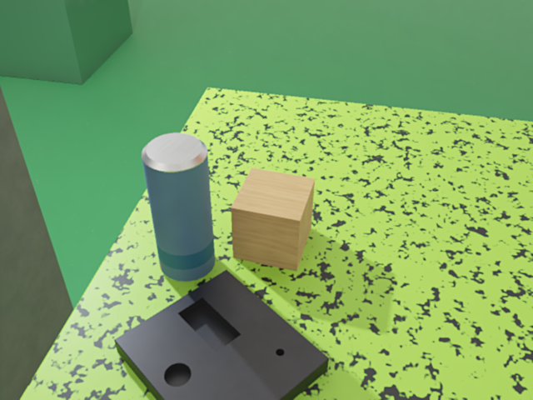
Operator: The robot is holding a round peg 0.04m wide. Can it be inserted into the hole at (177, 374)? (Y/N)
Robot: N
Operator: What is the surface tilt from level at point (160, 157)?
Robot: 1°
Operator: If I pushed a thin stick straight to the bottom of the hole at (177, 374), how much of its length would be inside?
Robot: 0.01m
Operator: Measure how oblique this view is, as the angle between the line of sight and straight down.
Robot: 51°
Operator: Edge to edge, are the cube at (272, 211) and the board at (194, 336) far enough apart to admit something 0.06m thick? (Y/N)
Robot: N
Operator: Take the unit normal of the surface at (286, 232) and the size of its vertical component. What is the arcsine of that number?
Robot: 0°
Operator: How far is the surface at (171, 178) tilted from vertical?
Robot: 0°
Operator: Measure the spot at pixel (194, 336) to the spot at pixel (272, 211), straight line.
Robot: 0.13m
